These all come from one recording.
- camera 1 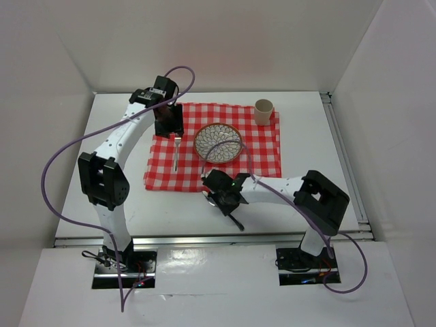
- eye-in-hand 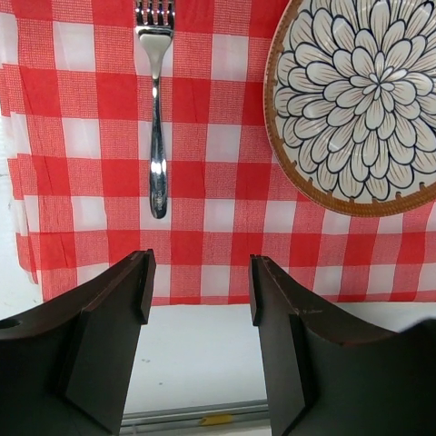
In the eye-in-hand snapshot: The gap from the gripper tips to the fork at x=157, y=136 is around 15.7 cm.
